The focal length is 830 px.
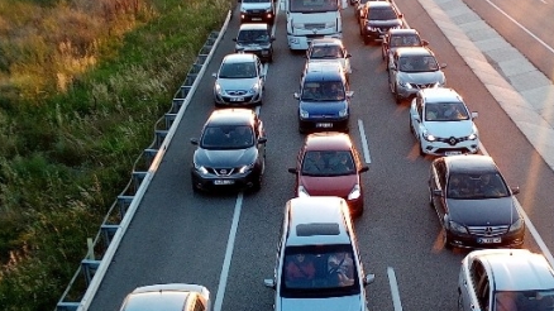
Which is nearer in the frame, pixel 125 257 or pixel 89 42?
pixel 125 257

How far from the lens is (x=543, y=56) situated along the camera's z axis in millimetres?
31178

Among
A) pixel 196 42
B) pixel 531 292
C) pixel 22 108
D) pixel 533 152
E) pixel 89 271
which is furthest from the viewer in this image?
pixel 196 42

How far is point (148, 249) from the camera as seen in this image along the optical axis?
16.8 metres

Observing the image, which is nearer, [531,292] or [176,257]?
[531,292]

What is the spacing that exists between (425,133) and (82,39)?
20.2 m

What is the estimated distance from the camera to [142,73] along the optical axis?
99.0 ft

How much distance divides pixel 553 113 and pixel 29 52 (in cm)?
2080

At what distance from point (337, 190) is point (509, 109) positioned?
9.76 meters

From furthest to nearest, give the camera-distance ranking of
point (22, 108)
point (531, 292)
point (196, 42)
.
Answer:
point (196, 42) → point (22, 108) → point (531, 292)

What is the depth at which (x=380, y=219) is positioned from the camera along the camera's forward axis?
58.3 ft

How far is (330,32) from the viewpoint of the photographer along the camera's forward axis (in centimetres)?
3223

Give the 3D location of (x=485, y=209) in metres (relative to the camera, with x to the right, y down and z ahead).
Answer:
(4.07, 1.06, 15.90)

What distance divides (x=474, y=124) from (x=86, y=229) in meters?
10.7

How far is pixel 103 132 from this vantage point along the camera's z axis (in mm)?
25014

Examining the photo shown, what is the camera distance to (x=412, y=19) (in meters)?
39.2

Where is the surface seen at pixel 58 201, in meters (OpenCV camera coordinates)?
(-5.09, 1.08, 20.02)

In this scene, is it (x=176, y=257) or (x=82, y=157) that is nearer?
(x=176, y=257)

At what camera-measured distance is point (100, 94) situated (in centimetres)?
2812

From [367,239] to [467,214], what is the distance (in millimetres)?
2150

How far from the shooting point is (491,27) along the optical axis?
3676 cm

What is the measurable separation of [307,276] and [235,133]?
24.9ft

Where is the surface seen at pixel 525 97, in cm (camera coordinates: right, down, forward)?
(819, -190, 2656)
